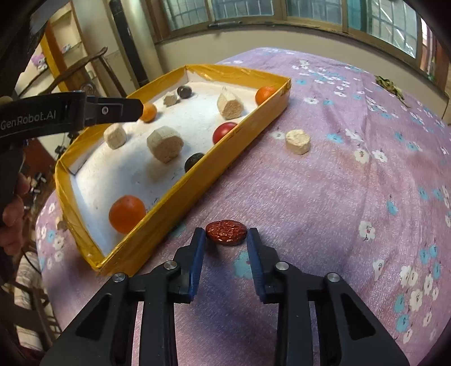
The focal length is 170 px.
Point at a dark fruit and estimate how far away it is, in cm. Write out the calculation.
Pixel: (193, 156)
Opposite edges: (184, 168), (200, 152)
Span in the image = sqrt((200 - 184)^2 + (168 - 152)^2) = 23 px
Real span ≈ 2.0 cm
Distance = focal length * real span / span in the image = 170 * 2.0 / 23 = 14.8 cm
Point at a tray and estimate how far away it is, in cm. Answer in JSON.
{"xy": [93, 174], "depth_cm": 19.6}
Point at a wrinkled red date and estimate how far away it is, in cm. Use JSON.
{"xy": [229, 233], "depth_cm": 11.8}
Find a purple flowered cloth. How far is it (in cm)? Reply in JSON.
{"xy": [359, 207], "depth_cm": 12.1}
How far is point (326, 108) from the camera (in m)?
0.21
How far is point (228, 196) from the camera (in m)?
0.15
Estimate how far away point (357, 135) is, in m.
0.15
